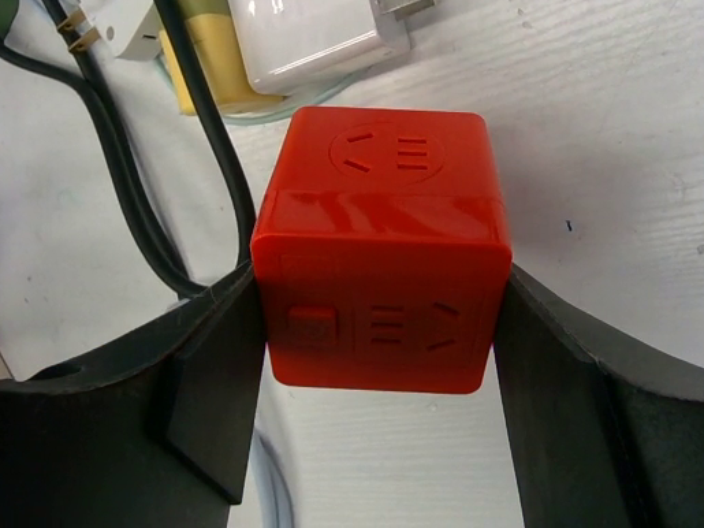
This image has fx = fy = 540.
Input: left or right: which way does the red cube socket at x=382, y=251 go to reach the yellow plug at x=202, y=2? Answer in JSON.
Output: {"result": "left"}
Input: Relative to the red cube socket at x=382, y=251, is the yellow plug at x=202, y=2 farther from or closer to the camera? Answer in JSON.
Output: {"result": "farther"}
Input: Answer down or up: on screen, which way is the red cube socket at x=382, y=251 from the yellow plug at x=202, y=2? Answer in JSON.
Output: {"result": "down"}
